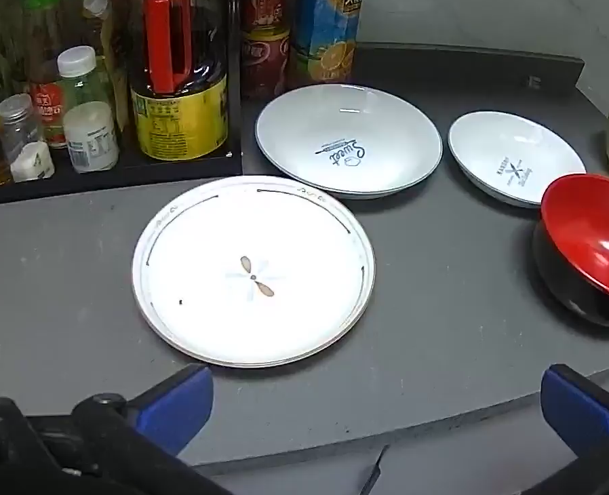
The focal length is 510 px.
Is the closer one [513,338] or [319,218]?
[513,338]

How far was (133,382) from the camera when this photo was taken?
0.349m

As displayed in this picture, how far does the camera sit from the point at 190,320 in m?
0.382

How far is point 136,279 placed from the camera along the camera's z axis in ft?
1.232

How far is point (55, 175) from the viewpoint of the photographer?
18.94 inches

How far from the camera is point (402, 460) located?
43.4cm

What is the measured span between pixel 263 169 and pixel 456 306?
24.2cm

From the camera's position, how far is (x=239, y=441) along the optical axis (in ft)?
1.068

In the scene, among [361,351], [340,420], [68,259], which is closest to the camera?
[340,420]

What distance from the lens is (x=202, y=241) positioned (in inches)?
16.91

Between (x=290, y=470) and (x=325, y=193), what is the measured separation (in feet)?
0.824

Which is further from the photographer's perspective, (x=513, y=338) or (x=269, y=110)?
(x=269, y=110)

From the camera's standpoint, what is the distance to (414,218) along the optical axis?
0.478m

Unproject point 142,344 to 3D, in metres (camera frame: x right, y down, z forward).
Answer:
(-0.126, 0.074, 0.371)

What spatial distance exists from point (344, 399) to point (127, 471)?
0.290 meters

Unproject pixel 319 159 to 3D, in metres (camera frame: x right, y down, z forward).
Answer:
(0.015, -0.092, 0.525)

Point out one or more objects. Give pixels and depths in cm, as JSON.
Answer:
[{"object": "smaller white dish", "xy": [511, 160], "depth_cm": 54.9}, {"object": "flat patterned plate", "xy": [252, 272], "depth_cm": 41.9}, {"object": "grey desk", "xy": [12, 291], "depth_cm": 39.4}]

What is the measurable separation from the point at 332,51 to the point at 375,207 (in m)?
0.199
